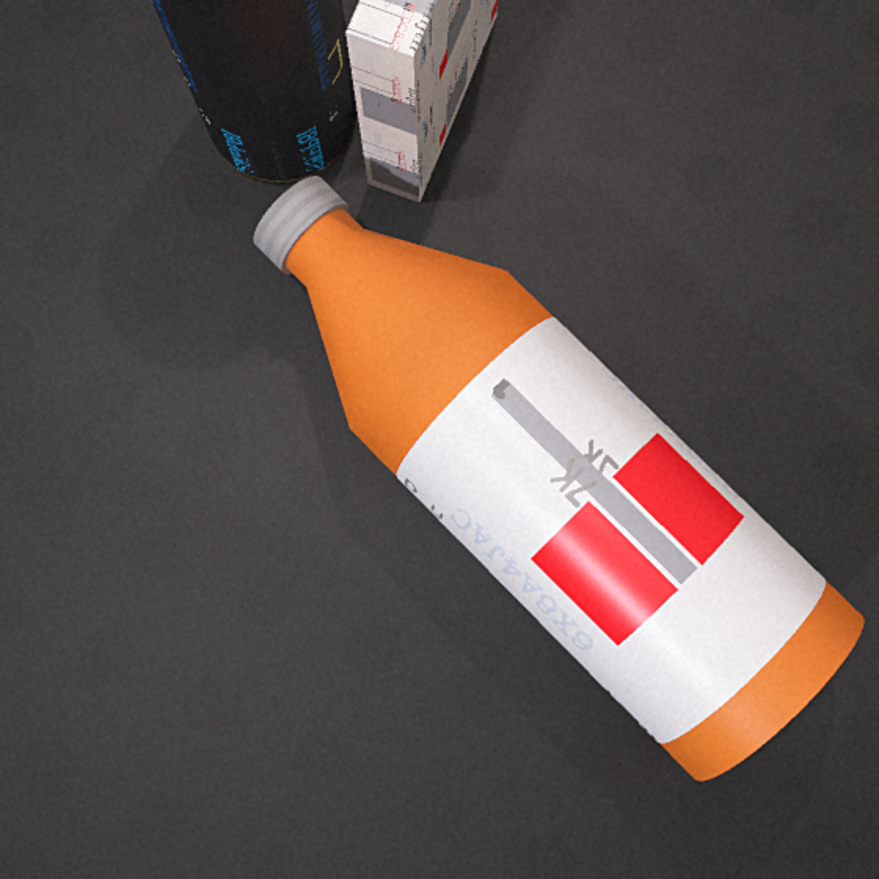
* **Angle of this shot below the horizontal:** 80 degrees
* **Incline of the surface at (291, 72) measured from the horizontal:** 90 degrees
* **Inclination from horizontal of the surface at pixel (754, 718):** 24 degrees
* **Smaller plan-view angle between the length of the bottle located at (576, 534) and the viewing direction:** 45 degrees
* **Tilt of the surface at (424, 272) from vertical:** 54 degrees
